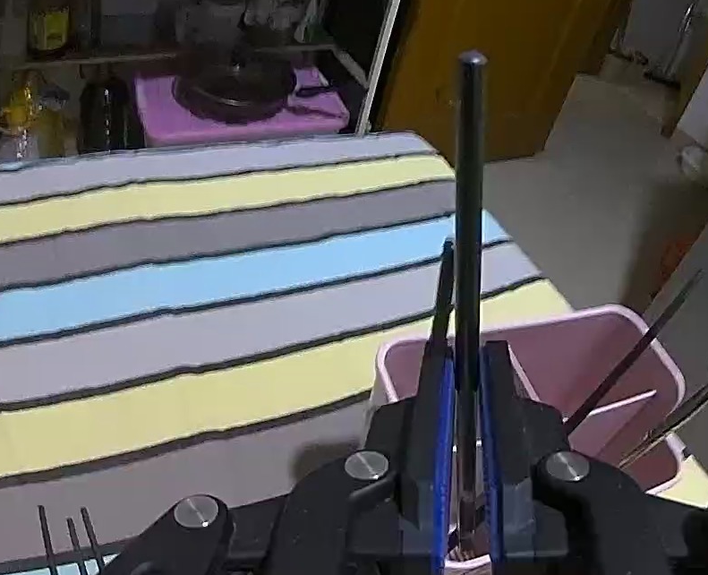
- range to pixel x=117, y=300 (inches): 15.2
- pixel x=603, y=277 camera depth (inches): 65.1
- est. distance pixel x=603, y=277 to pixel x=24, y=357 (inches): 66.1
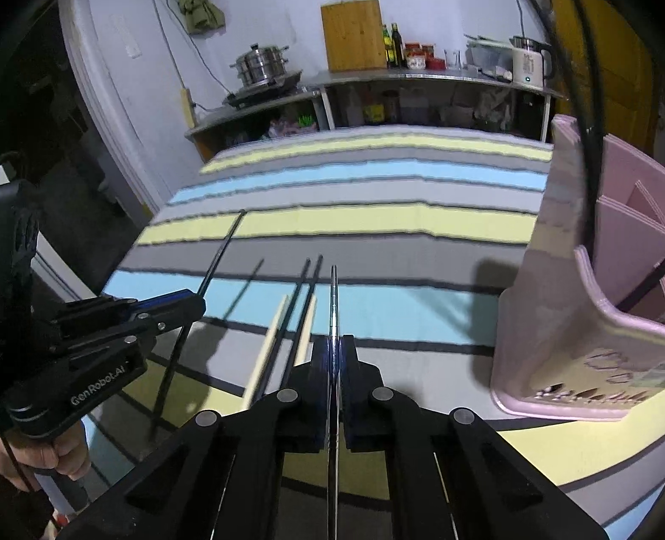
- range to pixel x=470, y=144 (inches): 13.2
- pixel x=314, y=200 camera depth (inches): 11.6
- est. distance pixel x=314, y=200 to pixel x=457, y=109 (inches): 50.1
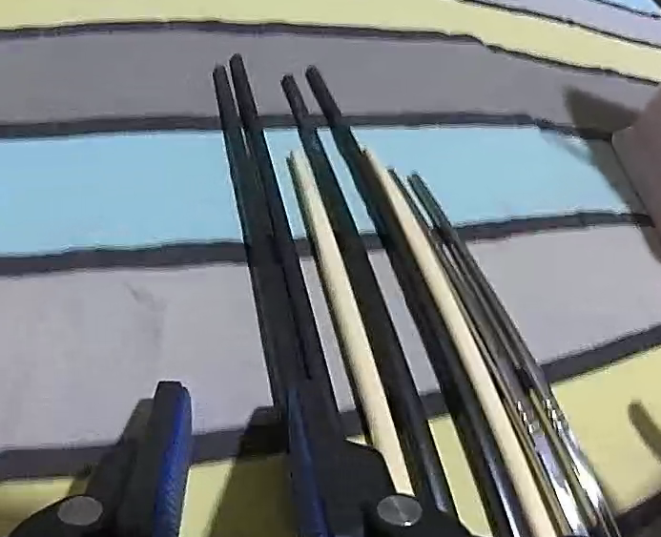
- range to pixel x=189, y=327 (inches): 5.5
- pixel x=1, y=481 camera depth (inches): 4.1
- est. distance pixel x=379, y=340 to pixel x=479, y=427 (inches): 1.4
